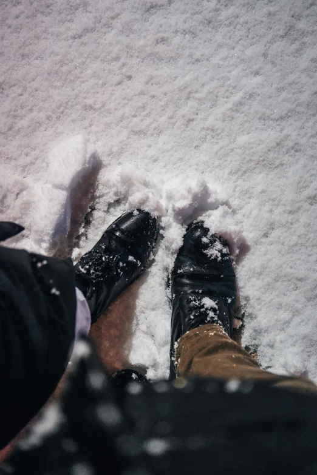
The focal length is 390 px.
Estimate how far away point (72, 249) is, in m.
0.655
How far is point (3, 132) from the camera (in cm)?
67.0
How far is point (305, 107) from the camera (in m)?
0.658
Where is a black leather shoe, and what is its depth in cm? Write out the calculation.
Pixel: (201, 285)
Edges: (174, 375), (202, 222)
Size in pixels = sqrt((202 - 174)^2 + (375 - 222)^2) = 156 px
Real size: about 25.0 cm
Distance from the camera = focal length * real size / size in pixels = 390 * 25.0 / 156 = 62.5 cm
